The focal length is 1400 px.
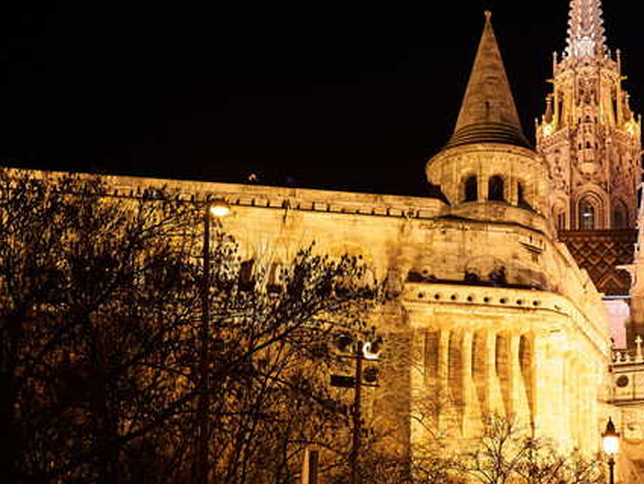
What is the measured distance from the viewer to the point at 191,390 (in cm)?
2180

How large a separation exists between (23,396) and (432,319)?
1768 inches

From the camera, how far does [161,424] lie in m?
18.7

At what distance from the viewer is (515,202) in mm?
69194

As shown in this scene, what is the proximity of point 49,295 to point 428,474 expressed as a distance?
35.4 metres

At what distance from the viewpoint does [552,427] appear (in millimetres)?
61088

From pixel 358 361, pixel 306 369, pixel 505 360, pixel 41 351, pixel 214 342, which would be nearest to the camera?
pixel 41 351

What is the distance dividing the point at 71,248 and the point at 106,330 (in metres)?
2.59

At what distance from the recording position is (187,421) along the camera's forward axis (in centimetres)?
2033

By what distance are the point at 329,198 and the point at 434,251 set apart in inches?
224

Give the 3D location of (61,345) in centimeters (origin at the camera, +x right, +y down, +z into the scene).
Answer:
(-372, 148, 2011)

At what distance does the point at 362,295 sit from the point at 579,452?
27148mm

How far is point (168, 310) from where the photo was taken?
22.2 m

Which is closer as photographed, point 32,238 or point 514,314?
point 32,238

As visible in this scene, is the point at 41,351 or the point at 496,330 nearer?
the point at 41,351

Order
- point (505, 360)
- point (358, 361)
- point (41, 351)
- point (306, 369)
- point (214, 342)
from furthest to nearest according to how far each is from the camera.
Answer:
point (505, 360)
point (306, 369)
point (358, 361)
point (214, 342)
point (41, 351)

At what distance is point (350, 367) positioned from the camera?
52841mm

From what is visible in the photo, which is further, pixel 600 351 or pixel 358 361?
pixel 600 351

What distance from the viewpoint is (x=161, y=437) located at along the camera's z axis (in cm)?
1996

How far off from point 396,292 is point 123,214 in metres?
39.8

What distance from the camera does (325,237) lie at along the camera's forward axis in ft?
219

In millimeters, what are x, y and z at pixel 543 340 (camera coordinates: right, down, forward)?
(10044, 4473, 63071)

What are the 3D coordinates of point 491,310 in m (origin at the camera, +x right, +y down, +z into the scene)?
(7.67, 3.09, 62.95)
